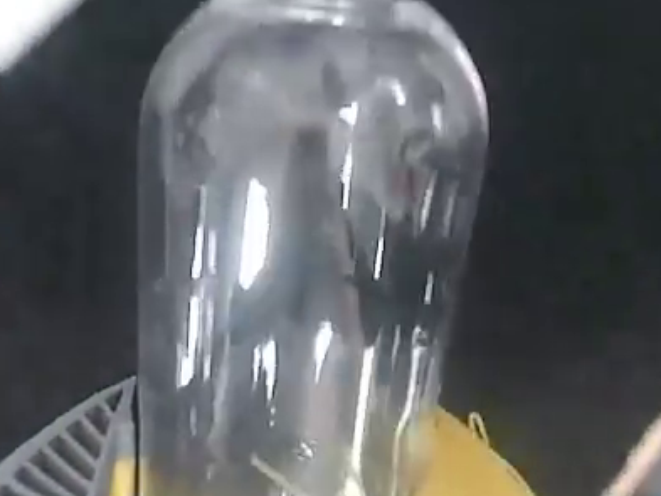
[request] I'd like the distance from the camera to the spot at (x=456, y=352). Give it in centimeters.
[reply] I'd say 14.6 cm.
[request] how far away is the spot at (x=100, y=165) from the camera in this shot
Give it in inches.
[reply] It's roughly 5.0 in from the lens.
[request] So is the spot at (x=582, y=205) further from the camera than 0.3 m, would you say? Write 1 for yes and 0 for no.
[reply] 0
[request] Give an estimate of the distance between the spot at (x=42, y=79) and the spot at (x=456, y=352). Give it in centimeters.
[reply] Just about 8.8 cm.
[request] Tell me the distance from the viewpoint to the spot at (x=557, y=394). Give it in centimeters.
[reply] The spot at (x=557, y=394) sits about 15.2 cm away.
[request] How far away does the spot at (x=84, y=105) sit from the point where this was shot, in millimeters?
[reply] It's 122 mm away.
